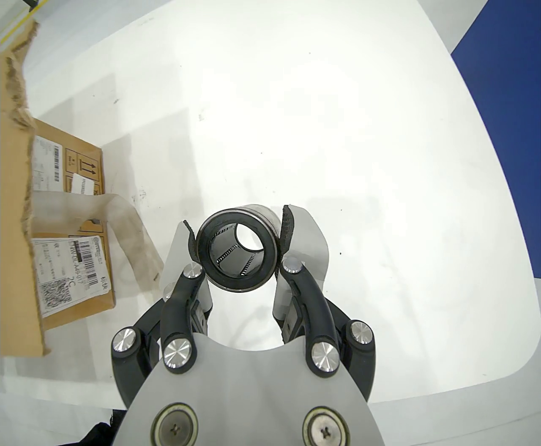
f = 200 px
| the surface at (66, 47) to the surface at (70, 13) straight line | 1.4 feet |
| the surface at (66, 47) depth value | 4.6 feet |
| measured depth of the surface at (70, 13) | 4.8 feet |
